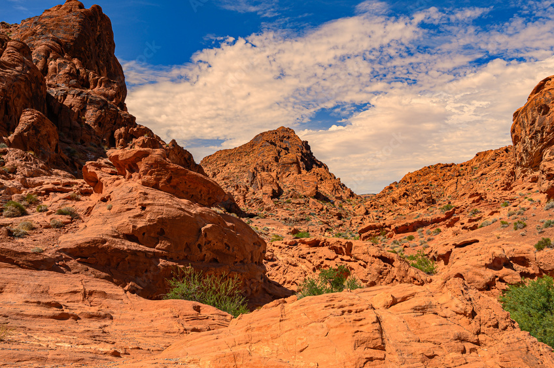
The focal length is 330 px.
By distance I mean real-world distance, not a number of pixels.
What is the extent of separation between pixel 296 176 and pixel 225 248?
60.4m

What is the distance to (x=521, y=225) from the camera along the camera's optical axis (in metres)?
21.7

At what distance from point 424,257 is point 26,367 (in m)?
21.1

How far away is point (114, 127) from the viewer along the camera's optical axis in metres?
37.4

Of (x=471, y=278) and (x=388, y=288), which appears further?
(x=471, y=278)

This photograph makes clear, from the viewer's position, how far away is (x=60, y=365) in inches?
247

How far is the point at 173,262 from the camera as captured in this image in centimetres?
1381

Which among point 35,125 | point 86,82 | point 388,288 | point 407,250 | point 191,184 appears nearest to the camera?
point 388,288

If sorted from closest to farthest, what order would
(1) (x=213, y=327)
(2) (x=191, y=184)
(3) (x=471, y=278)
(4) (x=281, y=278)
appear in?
(1) (x=213, y=327), (3) (x=471, y=278), (2) (x=191, y=184), (4) (x=281, y=278)

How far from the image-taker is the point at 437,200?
1935 inches

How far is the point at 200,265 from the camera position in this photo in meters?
14.8

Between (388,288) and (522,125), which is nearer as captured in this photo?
(388,288)

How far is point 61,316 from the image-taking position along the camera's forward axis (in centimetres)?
895

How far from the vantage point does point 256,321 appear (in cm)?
748

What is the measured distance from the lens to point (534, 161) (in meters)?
29.8

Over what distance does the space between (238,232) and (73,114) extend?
26679mm

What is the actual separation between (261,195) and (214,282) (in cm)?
5190

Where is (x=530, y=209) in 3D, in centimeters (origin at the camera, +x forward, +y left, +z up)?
(2413, -1950, -198)

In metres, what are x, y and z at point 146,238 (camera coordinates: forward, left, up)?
(13.62, 5.31, -2.26)

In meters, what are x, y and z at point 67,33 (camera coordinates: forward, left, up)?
(42.95, 26.30, 18.87)

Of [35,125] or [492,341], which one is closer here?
[492,341]

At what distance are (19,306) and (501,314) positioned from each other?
11760 millimetres

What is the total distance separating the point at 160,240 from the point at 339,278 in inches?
392
